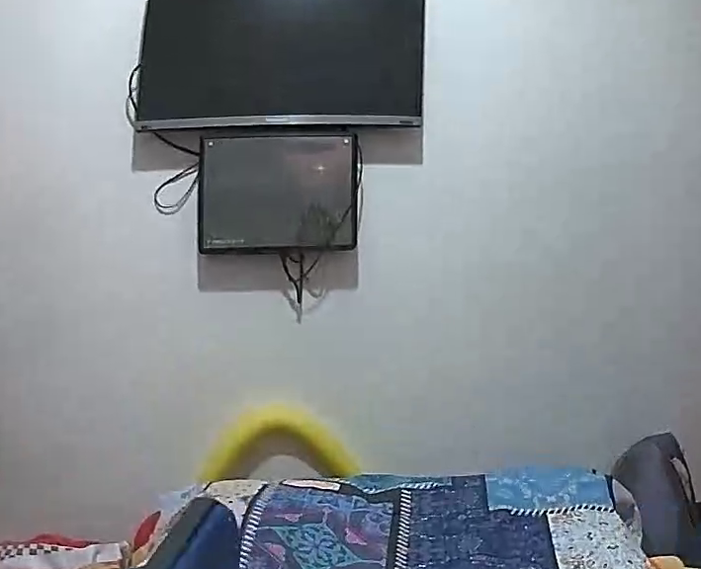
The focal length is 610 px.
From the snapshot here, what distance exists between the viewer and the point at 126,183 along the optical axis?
1.485 metres

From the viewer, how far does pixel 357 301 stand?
1.561 meters

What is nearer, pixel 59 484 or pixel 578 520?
pixel 578 520

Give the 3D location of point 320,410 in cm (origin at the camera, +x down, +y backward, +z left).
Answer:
(32.6, -157.1, 8.2)

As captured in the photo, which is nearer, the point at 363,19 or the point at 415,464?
the point at 363,19

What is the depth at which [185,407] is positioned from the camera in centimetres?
153.3

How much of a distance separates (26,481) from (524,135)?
169.3 cm

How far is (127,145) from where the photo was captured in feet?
4.851

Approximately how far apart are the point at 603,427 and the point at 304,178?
1.113 m

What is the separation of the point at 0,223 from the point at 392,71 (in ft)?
3.628

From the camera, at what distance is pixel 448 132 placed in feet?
5.102

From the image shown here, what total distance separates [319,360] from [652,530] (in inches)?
39.70

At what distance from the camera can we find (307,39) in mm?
1436

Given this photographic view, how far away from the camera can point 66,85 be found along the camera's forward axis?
144.9cm

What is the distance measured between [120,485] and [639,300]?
5.157 feet

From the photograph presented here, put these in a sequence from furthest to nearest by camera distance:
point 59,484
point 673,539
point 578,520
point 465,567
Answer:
point 59,484 > point 673,539 > point 578,520 > point 465,567

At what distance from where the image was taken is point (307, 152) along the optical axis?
1.452 meters

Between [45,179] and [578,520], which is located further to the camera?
[45,179]

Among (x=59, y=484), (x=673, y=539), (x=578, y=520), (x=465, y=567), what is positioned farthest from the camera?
(x=59, y=484)

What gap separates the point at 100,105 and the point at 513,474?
4.369 ft

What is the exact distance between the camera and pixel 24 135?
1446 millimetres

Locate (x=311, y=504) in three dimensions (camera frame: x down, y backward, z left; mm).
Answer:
(305, -816, 62)

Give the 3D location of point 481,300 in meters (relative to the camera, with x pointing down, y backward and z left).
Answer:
(0.042, -1.591, -0.348)
